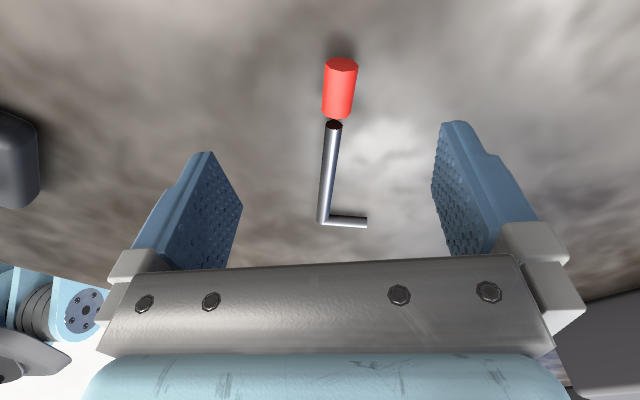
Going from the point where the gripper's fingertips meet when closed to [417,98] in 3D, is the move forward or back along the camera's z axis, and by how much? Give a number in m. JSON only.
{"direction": "forward", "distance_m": 0.024}

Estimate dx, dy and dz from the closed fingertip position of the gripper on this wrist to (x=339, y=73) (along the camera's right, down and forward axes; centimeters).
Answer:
(0.6, -4.5, 0.0)

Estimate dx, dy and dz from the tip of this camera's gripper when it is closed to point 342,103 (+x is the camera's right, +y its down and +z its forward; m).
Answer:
(0.008, -0.035, 0.012)

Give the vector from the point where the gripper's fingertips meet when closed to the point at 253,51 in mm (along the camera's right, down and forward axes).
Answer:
(-36, -60, 10)

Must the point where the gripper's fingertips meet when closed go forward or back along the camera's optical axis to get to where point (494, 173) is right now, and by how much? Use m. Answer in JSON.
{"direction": "back", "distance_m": 0.044}

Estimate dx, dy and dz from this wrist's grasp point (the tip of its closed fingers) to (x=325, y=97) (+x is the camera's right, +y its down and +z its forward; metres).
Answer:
(0.000, -0.038, 0.013)

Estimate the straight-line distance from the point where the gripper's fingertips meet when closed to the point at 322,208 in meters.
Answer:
0.084

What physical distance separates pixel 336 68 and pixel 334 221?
0.401 ft

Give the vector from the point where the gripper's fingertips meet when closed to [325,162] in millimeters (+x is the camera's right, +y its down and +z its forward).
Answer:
(1, -10, 48)

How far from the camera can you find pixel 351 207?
0.737 feet

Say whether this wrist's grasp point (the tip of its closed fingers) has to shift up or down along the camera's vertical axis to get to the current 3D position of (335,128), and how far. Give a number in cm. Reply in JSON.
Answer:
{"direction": "up", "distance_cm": 2.7}

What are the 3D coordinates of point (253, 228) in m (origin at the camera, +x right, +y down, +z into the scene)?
(-0.059, 0.025, 0.251)

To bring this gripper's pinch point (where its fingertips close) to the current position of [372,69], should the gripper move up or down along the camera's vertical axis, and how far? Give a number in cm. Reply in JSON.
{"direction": "up", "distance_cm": 5.3}

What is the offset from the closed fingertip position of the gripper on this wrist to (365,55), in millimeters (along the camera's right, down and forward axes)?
(19, -57, 9)

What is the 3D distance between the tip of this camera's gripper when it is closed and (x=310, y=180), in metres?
0.074

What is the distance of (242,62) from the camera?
14.4 cm

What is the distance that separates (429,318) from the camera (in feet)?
0.185

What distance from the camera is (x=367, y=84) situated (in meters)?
0.150
